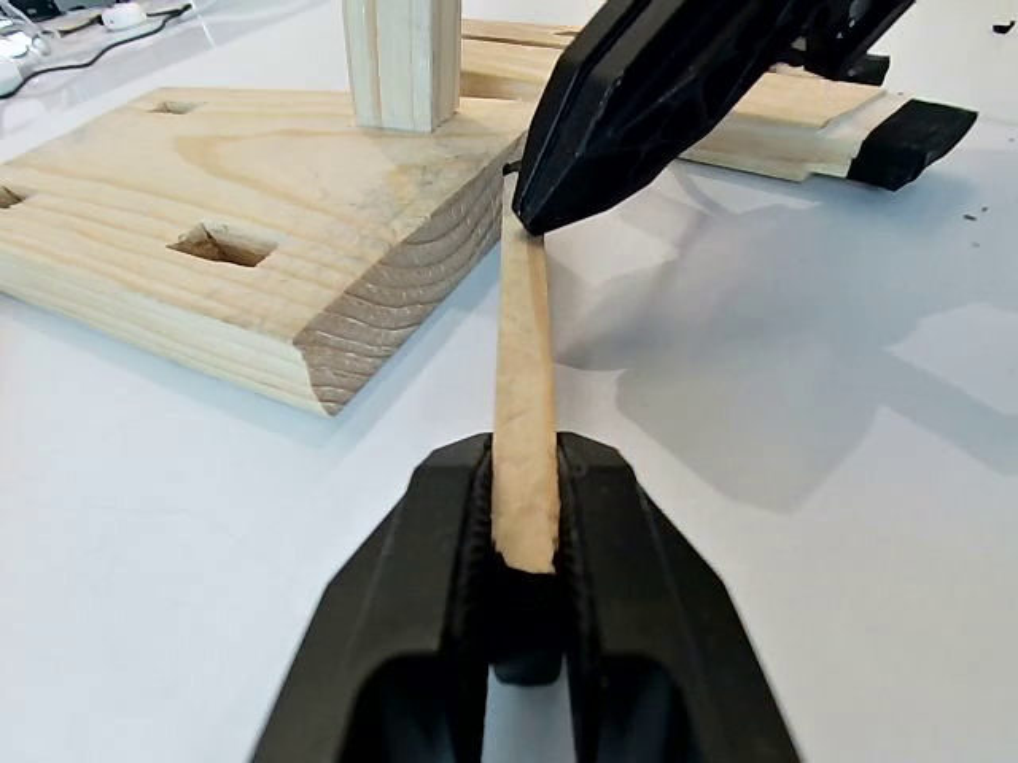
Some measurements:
Operator: Determine the physical width of the thin crossbar. (in millimetres)
Robot: About 11 millimeters
Operator: Depth estimate for the thin crossbar, please. (in millimetres)
Robot: About 98 millimeters
